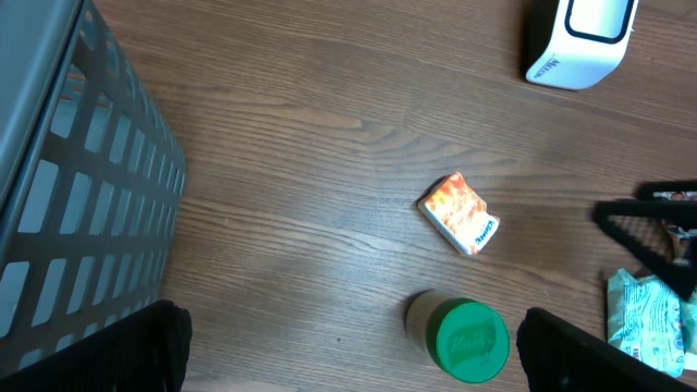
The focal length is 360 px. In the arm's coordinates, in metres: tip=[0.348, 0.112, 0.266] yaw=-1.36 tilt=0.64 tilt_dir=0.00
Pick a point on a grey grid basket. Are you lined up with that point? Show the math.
Grey grid basket: pixel (93, 167)
Where the gripper would land if lowered vertically: (308, 273)
Error right in the picture ~ -0.103 m
Error up in the picture ~ 0.056 m
Picture right, in the arm's axes = (cos(yaw), sin(yaw)) = (cos(-1.36), sin(-1.36)) = (0.209, -0.978)
Picture up, in the arm's axes = (-sin(yaw), cos(yaw)) = (0.978, 0.209)
Move = error right * picture right + error up * picture up = -0.103 * (0.209, -0.978) + 0.056 * (0.978, 0.209) = (0.033, 0.112) m
Goal = tip + move = (0.348, 0.112) + (0.033, 0.112) = (0.381, 0.224) m
Distance to move = sqrt(0.033**2 + 0.112**2) = 0.117 m
Lined up (within 0.02 m)? 0.117 >= 0.02, so no
